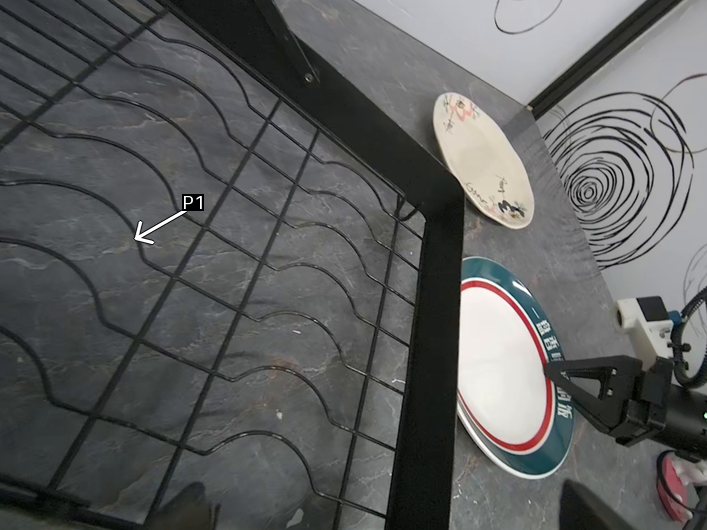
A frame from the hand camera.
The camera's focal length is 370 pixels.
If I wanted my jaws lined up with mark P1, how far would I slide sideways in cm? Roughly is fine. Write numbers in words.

Left fourteen centimetres

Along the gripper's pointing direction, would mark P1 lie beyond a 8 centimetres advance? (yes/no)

Yes

